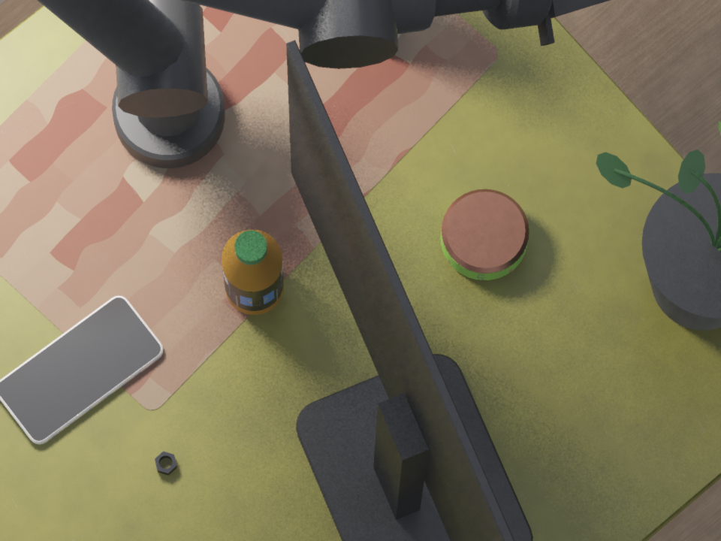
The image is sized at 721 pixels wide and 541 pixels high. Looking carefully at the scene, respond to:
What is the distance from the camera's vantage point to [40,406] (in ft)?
9.969

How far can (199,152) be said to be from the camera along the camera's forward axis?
3089 millimetres

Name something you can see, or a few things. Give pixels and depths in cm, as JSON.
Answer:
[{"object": "phone", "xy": [79, 370], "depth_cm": 304.9}, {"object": "can", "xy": [484, 234], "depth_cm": 306.2}]

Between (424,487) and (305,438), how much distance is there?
0.124m

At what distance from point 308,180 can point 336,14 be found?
0.244 meters

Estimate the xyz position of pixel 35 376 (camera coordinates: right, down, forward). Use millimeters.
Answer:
(-313, 102, 3046)

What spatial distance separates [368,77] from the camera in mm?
3140

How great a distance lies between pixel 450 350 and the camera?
10.061 feet

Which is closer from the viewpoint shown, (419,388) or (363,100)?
(419,388)

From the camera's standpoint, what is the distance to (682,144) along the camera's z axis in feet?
13.225

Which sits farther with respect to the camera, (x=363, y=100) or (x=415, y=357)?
(x=363, y=100)

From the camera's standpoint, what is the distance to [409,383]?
8.904ft

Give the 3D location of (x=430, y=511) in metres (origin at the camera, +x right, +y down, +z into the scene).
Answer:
(0.067, 0.229, 3.014)

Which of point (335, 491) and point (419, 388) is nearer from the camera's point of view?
point (419, 388)

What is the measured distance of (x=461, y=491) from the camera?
8.717ft

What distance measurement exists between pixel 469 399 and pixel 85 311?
15.01 inches

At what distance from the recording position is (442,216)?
10.180 ft

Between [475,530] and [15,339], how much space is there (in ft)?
1.991
